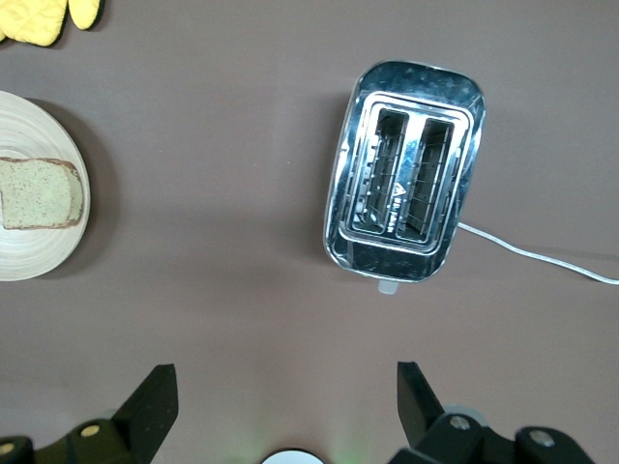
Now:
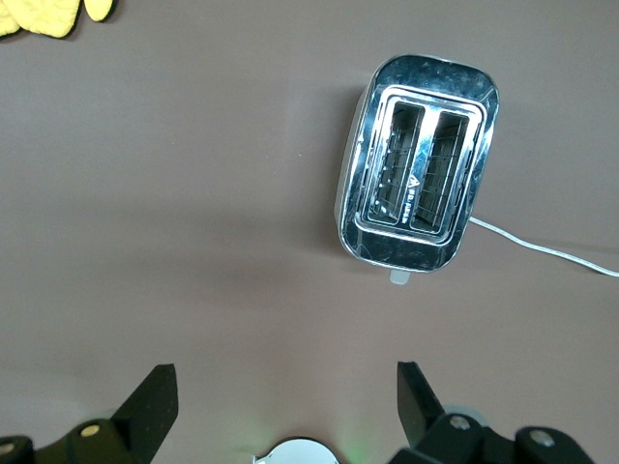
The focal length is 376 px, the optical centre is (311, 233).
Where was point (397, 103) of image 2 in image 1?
[381, 110]
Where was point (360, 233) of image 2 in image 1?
[345, 243]
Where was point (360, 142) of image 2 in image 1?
[344, 150]
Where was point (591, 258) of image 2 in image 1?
[586, 265]
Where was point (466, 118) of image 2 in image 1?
[452, 125]
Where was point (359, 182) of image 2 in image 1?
[343, 190]
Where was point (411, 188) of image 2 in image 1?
[397, 197]
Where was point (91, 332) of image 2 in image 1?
[79, 342]
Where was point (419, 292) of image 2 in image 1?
[411, 300]
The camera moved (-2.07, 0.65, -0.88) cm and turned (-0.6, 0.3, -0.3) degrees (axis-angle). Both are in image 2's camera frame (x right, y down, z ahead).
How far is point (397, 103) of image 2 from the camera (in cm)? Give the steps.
Same point in image 1: (381, 110)
Lens distortion: small
Corrected for the turn = (381, 110) rotated by (0.6, -0.3, 0.3) degrees = (380, 106)
Shift in x = 380 - 397 = -17 px
Pixels from centre = 380 - 311 = 69 px
Depth = (focal length * move right - pixels from centre * move ahead) / shift = (376 * (-2.07) - 69 * (-0.88)) / (-17) = (-778.32 - (-60.72)) / (-17) = -717.6 / (-17) = 42.2 cm
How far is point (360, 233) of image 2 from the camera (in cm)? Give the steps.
Same point in image 1: (345, 243)
Lens distortion: small
Corrected for the turn = (345, 243) rotated by (0.6, -0.3, 0.3) degrees = (343, 239)
Shift in x = 343 - 360 = -17 px
Pixels from centre = 343 - 311 = 32 px
Depth = (focal length * move right - pixels from centre * move ahead) / shift = (376 * (-2.07) - 32 * (-0.88)) / (-17) = (-778.32 - (-28.16)) / (-17) = -750.16 / (-17) = 44.1 cm
